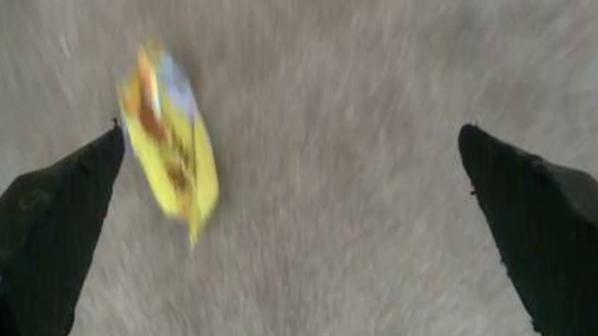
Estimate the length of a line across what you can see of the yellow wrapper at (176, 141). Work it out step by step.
Actual span ≈ 4.9 cm
Edges: (135, 156), (207, 130)
Span in the image = sqrt((207 - 135)^2 + (156 - 130)^2) = 77 px
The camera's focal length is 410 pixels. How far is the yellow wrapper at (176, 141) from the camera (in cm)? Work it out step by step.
Depth = focal length * actual span / span in the image = 410 * 4.9 / 77 = 26.1 cm
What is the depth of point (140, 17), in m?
0.302
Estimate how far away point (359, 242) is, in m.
0.240
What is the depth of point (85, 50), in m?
0.315
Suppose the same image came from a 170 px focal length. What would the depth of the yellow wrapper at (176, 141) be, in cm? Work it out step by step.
Depth = focal length * actual span / span in the image = 170 * 4.9 / 77 = 10.8 cm
